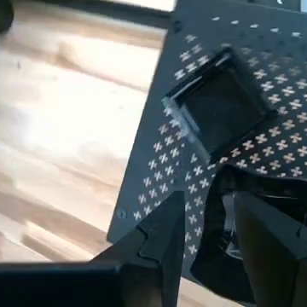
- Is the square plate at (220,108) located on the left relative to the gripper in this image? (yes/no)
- no
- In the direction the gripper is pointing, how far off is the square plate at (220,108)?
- 0.110 m
